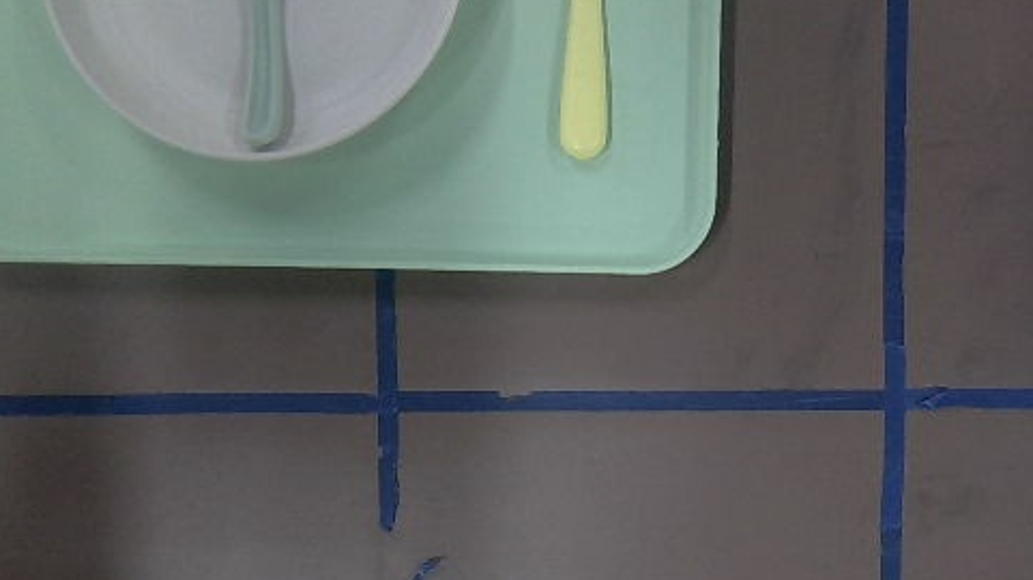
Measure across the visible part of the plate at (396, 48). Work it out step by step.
Real size ≈ 17.4 cm
Opposite edges: (59, 40), (443, 40)
Size in the image = 443 − 59 = 384 px
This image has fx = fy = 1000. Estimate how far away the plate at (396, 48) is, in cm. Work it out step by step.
Depth = focal length × real size / size in the image = 1000 × 17.4 / 384 = 45.3 cm
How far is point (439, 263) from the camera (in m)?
0.469
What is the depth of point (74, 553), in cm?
48.9
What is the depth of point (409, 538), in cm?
48.2
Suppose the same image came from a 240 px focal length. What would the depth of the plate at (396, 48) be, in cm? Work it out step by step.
Depth = focal length × real size / size in the image = 240 × 17.4 / 384 = 10.9 cm
